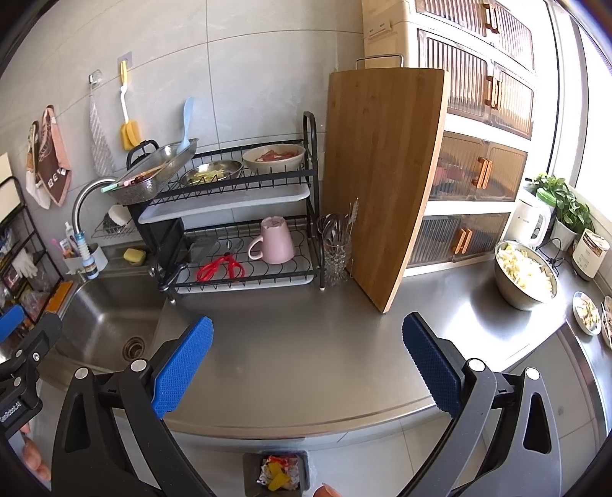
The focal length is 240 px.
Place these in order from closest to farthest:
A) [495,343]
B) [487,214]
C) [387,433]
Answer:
[495,343] → [487,214] → [387,433]

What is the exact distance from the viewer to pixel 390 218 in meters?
0.419

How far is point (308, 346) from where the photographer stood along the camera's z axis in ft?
1.490

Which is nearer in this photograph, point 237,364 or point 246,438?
point 246,438

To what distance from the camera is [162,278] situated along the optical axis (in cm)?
48.8

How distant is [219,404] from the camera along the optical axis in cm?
35.2

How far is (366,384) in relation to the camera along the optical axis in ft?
1.249

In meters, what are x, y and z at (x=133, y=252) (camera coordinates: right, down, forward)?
(-0.604, 0.002, 0.666)

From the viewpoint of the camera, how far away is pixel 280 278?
55.2 centimetres

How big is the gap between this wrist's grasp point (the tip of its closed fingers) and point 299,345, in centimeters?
36.6

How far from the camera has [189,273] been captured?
0.579m

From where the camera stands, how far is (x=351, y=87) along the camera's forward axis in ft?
1.346

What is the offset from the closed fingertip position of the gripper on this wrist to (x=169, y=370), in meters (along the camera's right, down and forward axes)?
(-0.050, 0.006, -0.063)

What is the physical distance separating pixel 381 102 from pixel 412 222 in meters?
0.226

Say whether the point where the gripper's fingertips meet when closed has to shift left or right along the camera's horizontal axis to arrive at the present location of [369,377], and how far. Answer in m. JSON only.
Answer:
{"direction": "right", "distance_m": 0.120}

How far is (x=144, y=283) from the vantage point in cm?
68.3

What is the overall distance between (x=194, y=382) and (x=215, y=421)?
96 mm

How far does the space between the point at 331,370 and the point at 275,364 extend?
110 mm

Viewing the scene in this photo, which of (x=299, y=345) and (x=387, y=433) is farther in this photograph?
(x=387, y=433)

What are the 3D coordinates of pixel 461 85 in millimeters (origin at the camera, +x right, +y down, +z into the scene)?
(305, -328, 297)

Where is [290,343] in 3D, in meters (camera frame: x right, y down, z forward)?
(-0.032, 0.190, 0.462)

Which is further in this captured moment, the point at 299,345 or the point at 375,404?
the point at 299,345

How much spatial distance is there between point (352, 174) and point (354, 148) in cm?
5.9

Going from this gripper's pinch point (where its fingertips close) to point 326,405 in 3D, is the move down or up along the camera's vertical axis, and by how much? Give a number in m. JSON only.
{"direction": "down", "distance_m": 0.237}

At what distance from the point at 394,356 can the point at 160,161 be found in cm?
71.0

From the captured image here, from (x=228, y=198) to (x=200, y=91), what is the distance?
0.333m

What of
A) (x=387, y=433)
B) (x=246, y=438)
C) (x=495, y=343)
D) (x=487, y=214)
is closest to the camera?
(x=246, y=438)
